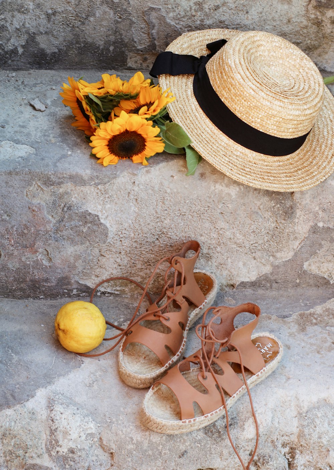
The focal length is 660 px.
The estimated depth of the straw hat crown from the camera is 101.8 cm.
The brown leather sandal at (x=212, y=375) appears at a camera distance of 92.1 cm.
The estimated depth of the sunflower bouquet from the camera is 97.8 cm.
